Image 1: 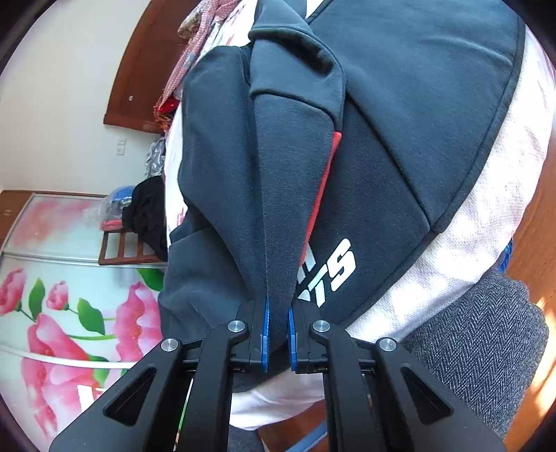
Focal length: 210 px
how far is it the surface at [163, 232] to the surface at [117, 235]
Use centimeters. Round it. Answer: 55 cm
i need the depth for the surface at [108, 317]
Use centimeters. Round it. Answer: 96 cm
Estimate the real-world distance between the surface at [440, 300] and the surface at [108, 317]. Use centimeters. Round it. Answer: 154 cm
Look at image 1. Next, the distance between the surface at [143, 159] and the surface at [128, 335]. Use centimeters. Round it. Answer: 156 cm
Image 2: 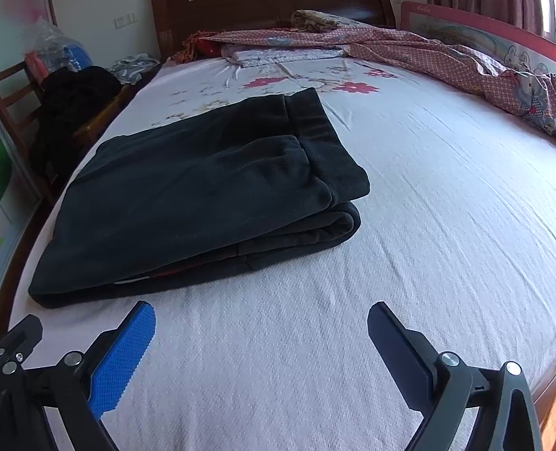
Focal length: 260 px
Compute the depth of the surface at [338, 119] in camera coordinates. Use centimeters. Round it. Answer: 38 cm
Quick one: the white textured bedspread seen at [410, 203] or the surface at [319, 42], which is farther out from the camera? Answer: the surface at [319, 42]
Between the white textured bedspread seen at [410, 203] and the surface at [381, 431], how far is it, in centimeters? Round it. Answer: 21 cm
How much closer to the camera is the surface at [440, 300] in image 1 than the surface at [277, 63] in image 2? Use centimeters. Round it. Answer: 69 cm
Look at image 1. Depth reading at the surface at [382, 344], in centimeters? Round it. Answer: 7 cm
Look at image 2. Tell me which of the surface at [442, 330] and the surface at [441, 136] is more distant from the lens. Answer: the surface at [441, 136]
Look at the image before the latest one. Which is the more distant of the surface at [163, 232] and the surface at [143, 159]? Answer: the surface at [143, 159]
